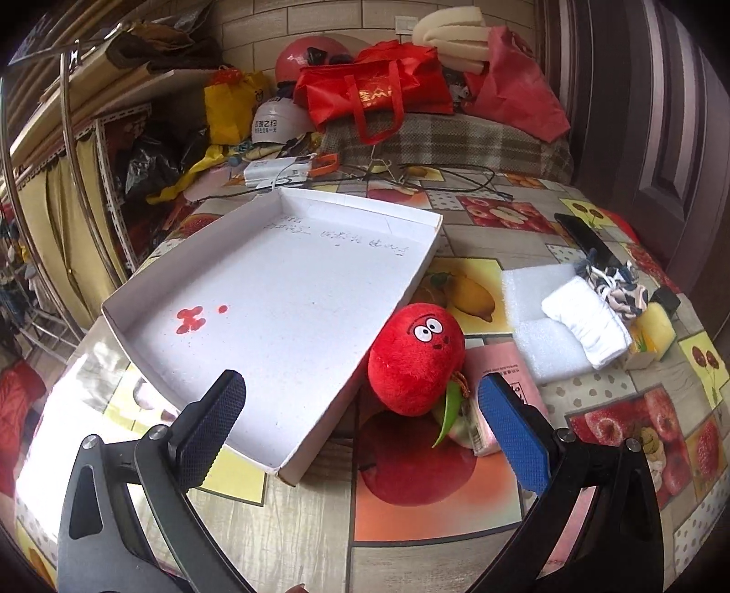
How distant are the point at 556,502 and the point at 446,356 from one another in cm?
9.9

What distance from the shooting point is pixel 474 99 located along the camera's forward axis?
0.62 m

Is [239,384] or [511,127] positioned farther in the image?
[511,127]

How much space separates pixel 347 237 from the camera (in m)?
0.34

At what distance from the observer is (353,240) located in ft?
1.10

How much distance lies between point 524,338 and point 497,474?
0.10 meters

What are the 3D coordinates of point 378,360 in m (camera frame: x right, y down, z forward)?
(0.009, 0.032, 0.144)

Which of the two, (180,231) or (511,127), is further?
(511,127)

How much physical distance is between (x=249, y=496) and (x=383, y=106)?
74.4 cm

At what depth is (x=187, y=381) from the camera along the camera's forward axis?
0.18m

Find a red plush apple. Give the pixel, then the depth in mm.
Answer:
[415, 360], 135 mm

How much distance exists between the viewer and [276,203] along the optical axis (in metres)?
0.39

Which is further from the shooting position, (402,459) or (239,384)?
(402,459)

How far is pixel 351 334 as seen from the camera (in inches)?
8.79

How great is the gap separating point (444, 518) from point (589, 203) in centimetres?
69.8

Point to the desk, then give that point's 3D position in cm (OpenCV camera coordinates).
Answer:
(456,511), at (5.5, 12.3, 12.2)

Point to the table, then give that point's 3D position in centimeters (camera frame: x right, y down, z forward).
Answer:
(319, 524), at (-2.4, 12.7, 11.9)

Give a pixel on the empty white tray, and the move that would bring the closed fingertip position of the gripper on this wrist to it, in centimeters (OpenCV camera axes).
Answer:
(273, 292), offset (-8.4, -4.1, 13.1)

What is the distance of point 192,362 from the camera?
19.6 cm

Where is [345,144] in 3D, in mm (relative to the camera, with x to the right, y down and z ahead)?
(-43, -410, 671)

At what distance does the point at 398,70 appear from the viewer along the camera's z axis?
51.8 cm

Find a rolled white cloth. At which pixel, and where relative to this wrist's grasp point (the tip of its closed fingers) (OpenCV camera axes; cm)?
(586,321), offset (17.3, -1.7, 3.4)
